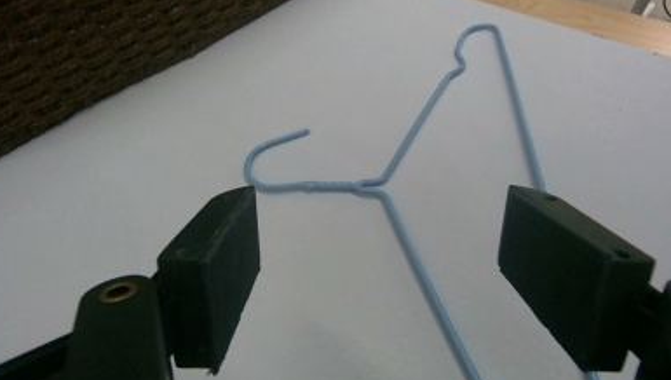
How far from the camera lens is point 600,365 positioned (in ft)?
0.23

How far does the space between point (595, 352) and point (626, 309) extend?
0.034ft

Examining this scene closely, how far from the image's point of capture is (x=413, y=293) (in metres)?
0.21

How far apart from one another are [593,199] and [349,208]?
15.5cm

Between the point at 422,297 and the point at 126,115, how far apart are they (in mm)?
279

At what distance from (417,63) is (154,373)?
32.9cm

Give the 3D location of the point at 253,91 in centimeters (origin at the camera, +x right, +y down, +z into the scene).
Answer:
(-7.0, -8.4, 32.8)

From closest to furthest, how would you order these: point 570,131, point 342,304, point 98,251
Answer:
point 342,304 < point 98,251 < point 570,131

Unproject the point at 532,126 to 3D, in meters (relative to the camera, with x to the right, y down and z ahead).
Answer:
(0.146, -0.047, 0.276)

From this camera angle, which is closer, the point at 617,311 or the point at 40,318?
the point at 617,311

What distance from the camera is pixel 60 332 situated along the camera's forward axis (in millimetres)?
213

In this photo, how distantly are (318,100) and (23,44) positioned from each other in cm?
21.6

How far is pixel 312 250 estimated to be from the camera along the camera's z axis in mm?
231

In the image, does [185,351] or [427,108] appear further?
[427,108]

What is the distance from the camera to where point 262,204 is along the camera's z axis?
0.25 metres

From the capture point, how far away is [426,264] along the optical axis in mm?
218

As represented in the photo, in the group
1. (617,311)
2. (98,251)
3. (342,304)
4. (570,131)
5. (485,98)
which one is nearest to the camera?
(617,311)

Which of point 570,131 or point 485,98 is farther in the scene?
point 485,98

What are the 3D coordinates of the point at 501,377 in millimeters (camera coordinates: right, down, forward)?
(80, 91, 179)

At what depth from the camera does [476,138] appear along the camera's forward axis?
27.4 centimetres

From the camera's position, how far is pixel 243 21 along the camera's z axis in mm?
389

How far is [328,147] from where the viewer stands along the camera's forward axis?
281 mm

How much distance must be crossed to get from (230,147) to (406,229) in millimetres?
147
